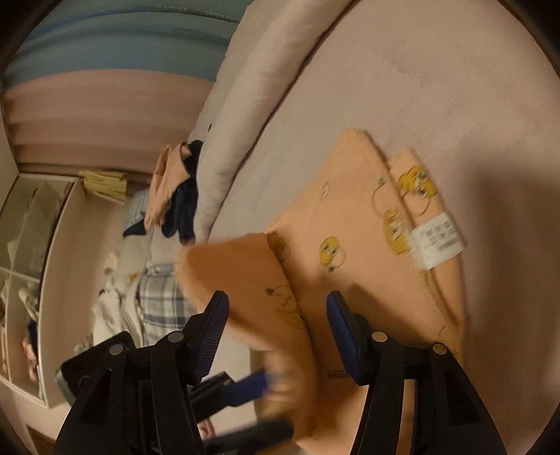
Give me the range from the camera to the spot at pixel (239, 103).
Approx. 24.5 centimetres.

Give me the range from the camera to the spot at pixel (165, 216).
Approx. 45.4 centimetres.

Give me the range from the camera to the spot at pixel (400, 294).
Approx. 8.9 centimetres.

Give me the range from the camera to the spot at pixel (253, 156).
Approx. 29.5 centimetres.

